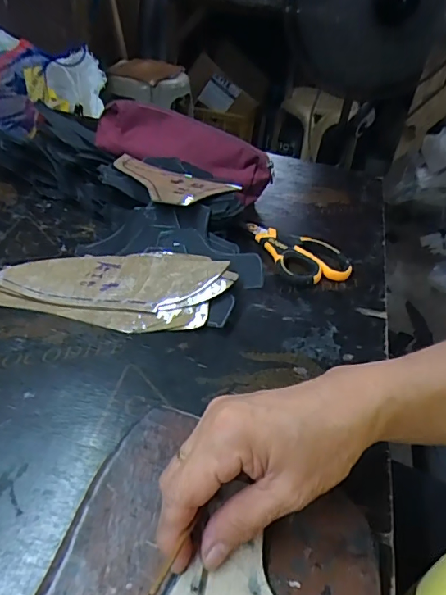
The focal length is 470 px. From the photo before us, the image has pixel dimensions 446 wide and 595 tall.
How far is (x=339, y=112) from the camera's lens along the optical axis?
1.624 m

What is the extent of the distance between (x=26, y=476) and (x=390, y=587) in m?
0.234

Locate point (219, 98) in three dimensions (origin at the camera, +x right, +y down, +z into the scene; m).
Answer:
(-0.018, -0.986, 2.331)

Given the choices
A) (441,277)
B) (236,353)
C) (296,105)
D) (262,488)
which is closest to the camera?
(262,488)

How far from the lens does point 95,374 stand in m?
0.374

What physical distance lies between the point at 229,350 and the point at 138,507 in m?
0.161

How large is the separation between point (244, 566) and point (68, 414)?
0.543 feet

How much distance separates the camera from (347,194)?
63.2 cm

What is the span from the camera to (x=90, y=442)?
1.071ft

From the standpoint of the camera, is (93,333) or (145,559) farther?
(93,333)

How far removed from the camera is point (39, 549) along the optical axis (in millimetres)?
273

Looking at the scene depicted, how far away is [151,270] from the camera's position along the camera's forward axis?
452 millimetres

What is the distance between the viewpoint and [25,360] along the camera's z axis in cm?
38.0

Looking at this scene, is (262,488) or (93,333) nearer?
(262,488)

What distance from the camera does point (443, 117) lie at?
1.683 meters

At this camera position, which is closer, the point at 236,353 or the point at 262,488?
the point at 262,488

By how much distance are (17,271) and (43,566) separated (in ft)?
0.868

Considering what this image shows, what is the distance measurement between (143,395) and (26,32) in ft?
3.638

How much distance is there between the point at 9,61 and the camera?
0.661 metres

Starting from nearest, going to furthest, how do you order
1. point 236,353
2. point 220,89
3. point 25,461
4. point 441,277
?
point 25,461 → point 236,353 → point 441,277 → point 220,89

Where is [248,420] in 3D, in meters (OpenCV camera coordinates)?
(0.013, 0.062, 0.236)

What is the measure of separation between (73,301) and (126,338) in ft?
0.220

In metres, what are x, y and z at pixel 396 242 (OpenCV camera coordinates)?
(0.696, -0.222, 1.887)
